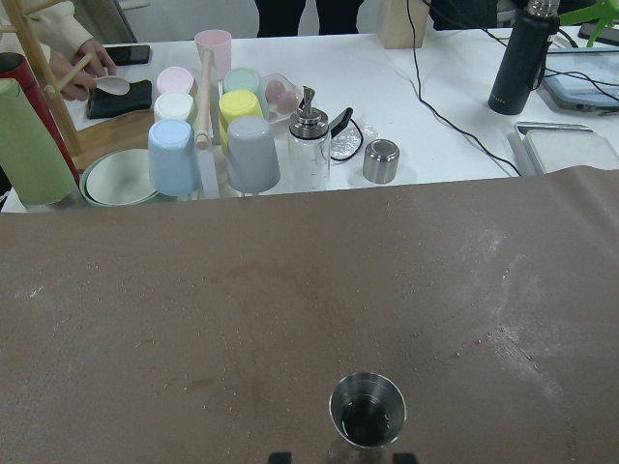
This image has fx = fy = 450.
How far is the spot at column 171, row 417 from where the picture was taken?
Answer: 38.6 centimeters
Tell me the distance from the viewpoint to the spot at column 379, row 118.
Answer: 88.7 centimeters
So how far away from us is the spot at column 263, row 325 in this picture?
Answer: 44.9 centimeters
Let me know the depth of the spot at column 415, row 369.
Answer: 42.0 centimeters
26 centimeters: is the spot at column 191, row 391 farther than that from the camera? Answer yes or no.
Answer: Yes
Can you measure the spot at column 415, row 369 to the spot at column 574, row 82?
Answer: 81.3 centimeters
